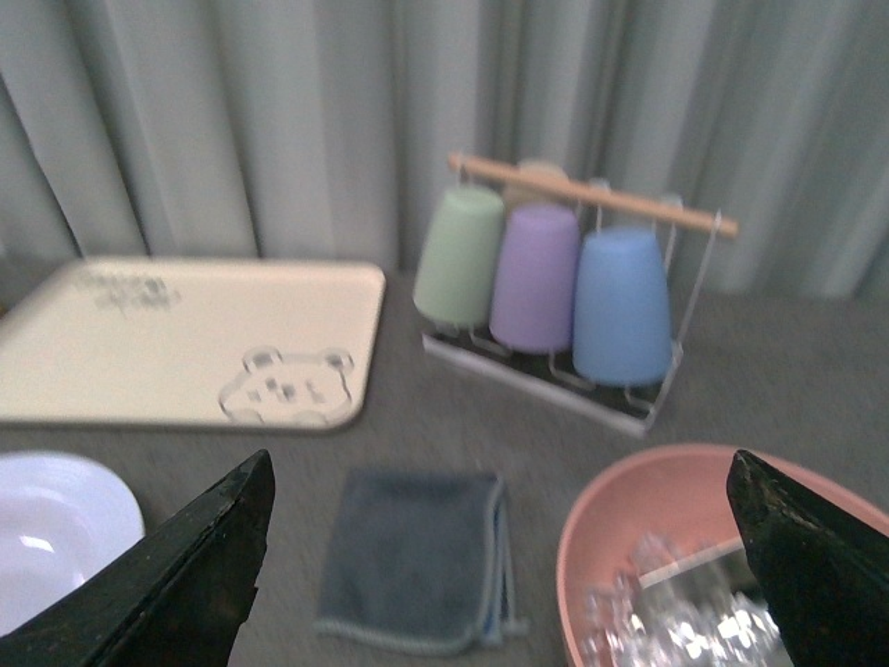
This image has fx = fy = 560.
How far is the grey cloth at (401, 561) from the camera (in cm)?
37.1
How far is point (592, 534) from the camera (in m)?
0.313
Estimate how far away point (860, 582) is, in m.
0.072
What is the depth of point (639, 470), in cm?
32.1
